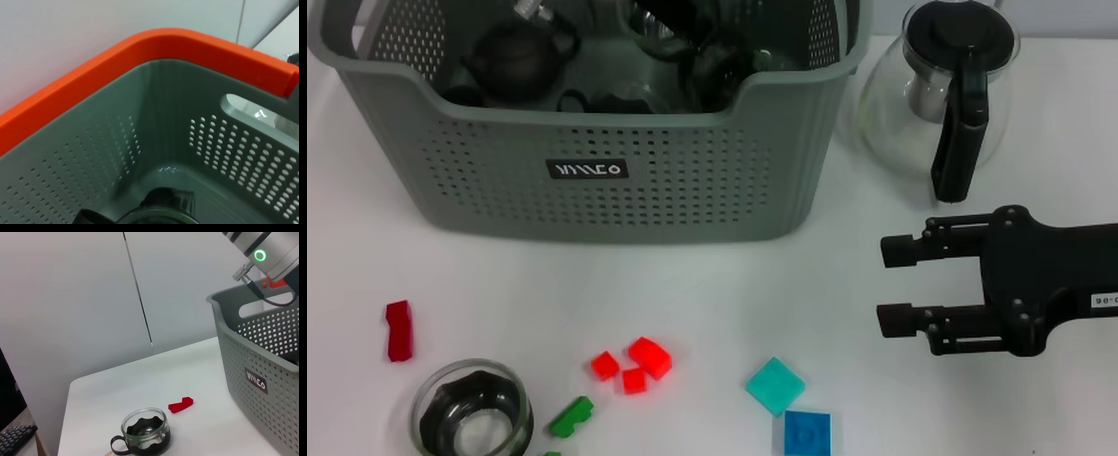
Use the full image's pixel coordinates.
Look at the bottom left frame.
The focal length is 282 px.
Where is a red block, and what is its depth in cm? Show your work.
Location: (181, 404)
Edges: (169, 410), (192, 399)
Size in the image = √((192 − 169)² + (410 − 399)²) = 25 px
True size ≈ 5.1 cm
Depth = focal length × true size ÷ size in the image = 282 × 5.1 ÷ 25 = 57.5 cm
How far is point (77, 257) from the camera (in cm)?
72.8
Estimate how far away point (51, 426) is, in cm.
85.9
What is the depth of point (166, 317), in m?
0.830
